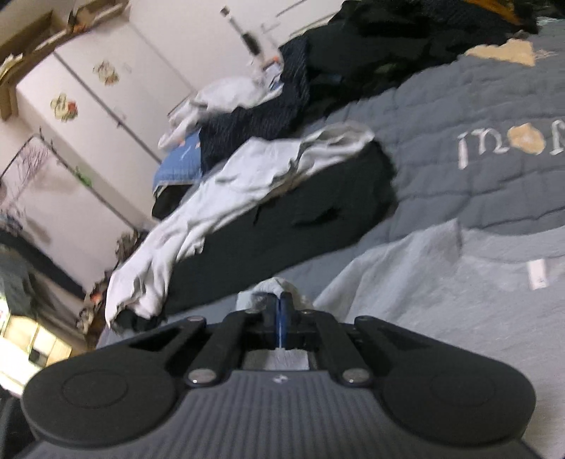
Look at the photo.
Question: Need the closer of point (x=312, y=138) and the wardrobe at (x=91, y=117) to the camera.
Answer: point (x=312, y=138)

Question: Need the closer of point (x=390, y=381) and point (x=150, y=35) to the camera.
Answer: point (x=390, y=381)

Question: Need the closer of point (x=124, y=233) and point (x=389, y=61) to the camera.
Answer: point (x=389, y=61)

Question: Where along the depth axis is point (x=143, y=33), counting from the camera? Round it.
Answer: 5ft

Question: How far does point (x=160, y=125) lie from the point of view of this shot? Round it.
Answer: 6ft

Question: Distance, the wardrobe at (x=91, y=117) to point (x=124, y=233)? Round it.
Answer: 3ft

